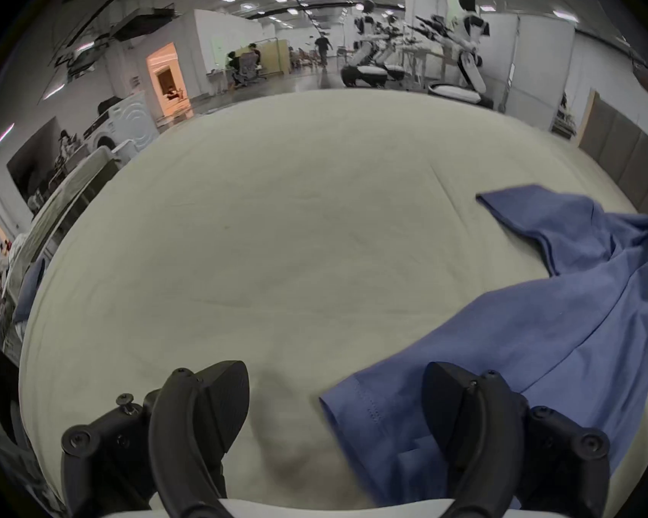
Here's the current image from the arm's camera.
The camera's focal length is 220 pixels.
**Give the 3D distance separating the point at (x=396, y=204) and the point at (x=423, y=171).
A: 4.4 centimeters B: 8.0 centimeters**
B

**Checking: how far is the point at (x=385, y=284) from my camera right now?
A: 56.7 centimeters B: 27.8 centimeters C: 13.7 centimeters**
C

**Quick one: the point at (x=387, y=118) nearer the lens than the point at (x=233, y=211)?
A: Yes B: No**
B

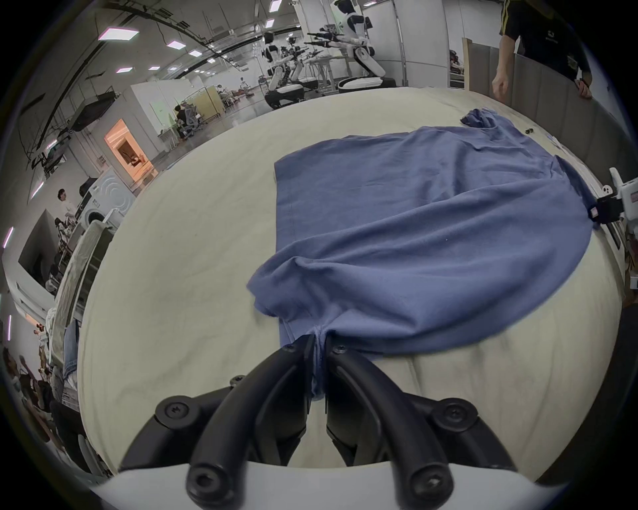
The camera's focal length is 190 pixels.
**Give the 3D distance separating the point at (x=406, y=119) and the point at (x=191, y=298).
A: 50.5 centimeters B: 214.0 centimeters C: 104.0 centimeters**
A

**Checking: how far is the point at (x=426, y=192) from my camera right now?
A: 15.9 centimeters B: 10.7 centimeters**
A

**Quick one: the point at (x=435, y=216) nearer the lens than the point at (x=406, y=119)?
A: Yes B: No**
A

